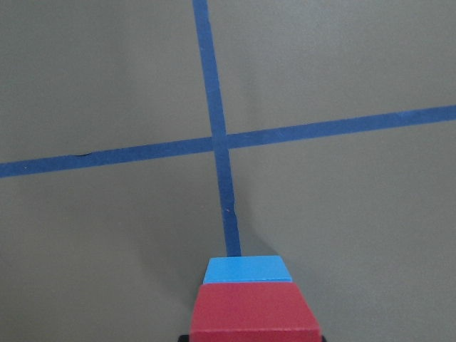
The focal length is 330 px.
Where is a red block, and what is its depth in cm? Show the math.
Position in the image: (253, 310)
Edge pixels: (193, 312), (311, 312)
Span in the image = 311 - 193 = 118 px
True span ≈ 5.1 cm
Depth = focal length * true span / span in the image = 330 * 5.1 / 118 = 14.3 cm
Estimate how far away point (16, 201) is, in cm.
23.3
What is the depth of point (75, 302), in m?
0.232
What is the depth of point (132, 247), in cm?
23.1
